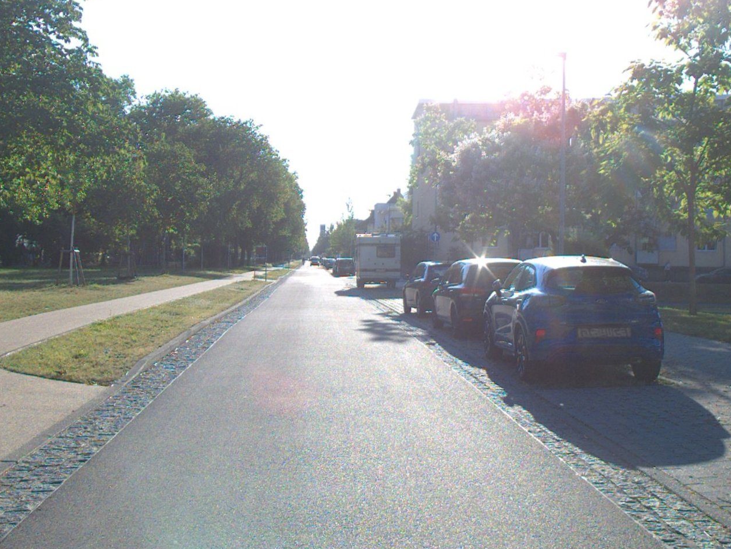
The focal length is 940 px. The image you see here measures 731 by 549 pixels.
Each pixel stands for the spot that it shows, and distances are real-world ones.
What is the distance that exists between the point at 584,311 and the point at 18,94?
14.9 metres

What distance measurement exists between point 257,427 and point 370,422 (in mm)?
1062

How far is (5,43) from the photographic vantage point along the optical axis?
21.1 metres

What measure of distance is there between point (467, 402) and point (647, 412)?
185cm

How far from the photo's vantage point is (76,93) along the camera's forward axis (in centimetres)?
2265

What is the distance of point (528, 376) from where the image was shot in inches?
475

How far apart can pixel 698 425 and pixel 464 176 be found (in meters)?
22.8

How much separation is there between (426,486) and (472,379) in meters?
6.12

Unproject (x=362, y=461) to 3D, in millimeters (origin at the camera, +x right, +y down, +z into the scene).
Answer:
(-22, 1342, 7070)

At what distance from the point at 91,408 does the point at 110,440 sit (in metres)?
1.71

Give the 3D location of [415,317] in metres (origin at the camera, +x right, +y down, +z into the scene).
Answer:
(1.32, 1.07, 24.71)

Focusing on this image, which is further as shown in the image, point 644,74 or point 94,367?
point 644,74

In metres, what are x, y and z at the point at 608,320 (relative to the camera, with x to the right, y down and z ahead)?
(2.98, 0.54, 11.58)

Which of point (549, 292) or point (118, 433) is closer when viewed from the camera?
point (118, 433)

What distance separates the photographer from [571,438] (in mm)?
8414

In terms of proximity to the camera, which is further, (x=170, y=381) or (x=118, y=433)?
(x=170, y=381)

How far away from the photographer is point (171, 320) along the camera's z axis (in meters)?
20.6

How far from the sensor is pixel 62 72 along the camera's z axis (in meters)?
22.8

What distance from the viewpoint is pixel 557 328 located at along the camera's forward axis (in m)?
11.6

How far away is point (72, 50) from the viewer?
24.7 m

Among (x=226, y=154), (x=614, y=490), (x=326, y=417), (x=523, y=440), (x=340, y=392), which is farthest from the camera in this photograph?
(x=226, y=154)

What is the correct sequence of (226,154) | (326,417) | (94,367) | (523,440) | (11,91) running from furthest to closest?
(226,154), (11,91), (94,367), (326,417), (523,440)

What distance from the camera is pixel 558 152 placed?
3069cm
